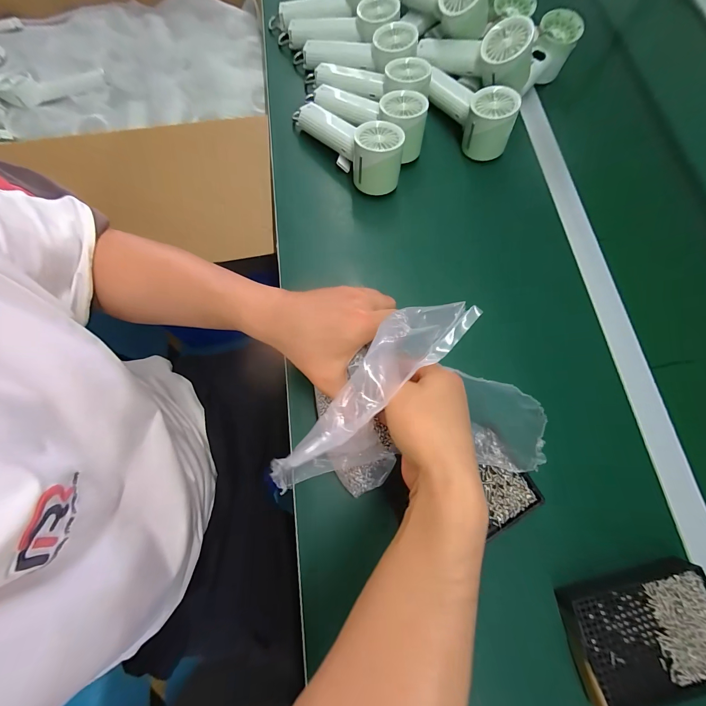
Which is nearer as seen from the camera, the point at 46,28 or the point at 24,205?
the point at 24,205

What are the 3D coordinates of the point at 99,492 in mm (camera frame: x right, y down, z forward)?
(-199, 110, 240)

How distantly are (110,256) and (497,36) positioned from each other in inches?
22.17

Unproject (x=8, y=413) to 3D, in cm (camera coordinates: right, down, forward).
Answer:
(-21.8, 3.8, 19.3)

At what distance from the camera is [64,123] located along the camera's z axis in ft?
1.789

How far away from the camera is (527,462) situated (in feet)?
0.842

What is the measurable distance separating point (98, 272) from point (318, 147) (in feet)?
1.095

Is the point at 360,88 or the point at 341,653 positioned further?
the point at 360,88

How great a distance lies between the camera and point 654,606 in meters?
0.286

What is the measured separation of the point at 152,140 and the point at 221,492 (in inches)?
21.87

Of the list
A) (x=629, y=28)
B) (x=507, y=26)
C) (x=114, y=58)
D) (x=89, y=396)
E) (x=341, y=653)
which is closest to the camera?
(x=341, y=653)

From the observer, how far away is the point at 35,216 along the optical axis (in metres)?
0.263

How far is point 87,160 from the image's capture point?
1.580 ft

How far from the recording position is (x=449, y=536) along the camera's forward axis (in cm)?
17.9

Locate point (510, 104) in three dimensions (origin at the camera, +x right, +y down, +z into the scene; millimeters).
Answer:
(205, -323, 397)

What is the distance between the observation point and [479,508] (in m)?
0.183

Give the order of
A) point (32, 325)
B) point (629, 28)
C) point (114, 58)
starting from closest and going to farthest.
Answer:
point (32, 325)
point (114, 58)
point (629, 28)

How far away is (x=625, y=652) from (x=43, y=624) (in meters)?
0.451

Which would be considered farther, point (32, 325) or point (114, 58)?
point (114, 58)

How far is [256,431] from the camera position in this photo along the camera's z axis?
1.570 ft

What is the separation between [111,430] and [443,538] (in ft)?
0.899

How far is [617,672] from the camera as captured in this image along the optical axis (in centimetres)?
27.1
